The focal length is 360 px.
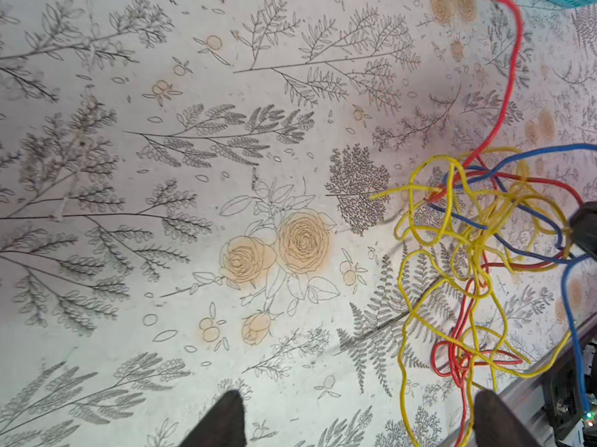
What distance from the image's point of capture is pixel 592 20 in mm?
473

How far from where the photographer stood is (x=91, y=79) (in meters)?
0.197

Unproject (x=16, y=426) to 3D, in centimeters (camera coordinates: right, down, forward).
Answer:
(-11.8, 8.0, 18.3)

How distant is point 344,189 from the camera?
26.0 centimetres

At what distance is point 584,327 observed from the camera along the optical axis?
413mm

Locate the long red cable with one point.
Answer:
(517, 49)

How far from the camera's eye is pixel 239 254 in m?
0.226

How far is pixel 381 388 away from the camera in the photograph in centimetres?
26.8

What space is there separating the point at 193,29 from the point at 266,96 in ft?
0.171

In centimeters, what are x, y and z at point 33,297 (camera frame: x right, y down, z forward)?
(-11.5, 3.0, 18.6)

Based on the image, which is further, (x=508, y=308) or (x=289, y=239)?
(x=508, y=308)

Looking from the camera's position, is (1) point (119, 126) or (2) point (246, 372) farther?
(2) point (246, 372)

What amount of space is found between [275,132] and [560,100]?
0.409 metres

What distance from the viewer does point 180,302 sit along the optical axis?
0.212m

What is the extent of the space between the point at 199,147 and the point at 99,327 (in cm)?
9.7

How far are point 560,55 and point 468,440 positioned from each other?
45.3 centimetres

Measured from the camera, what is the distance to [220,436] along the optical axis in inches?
3.34
